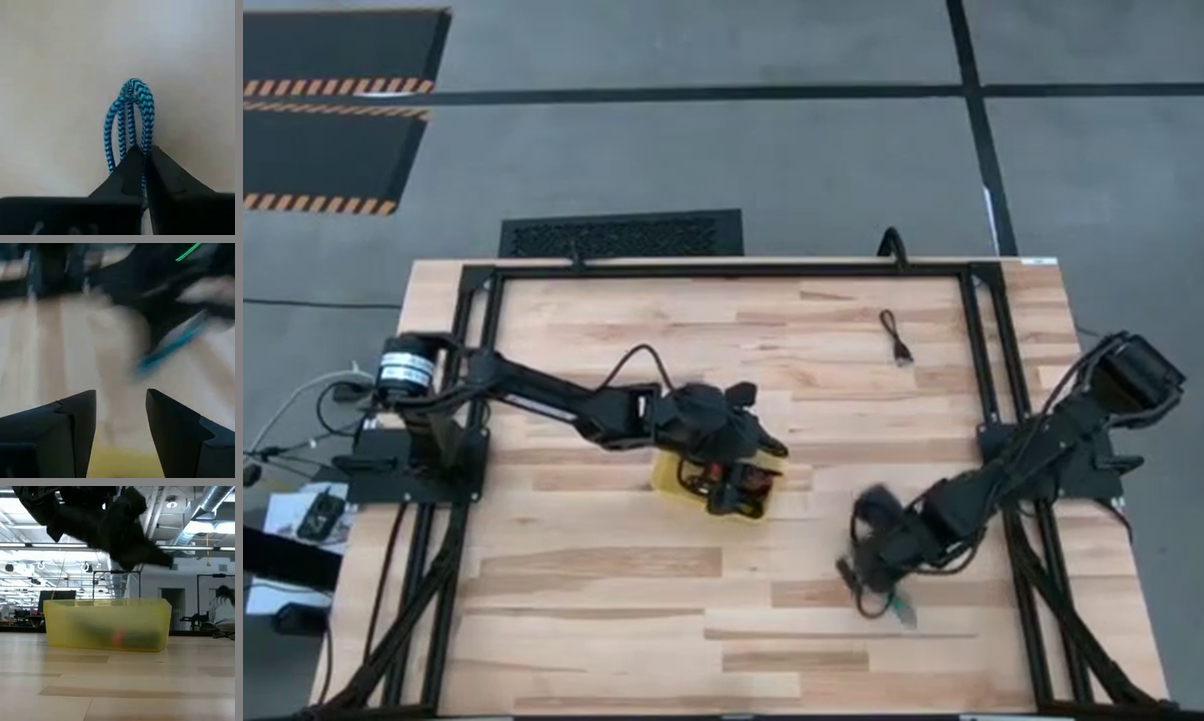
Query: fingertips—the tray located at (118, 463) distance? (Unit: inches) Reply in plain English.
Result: roughly 5.0 inches
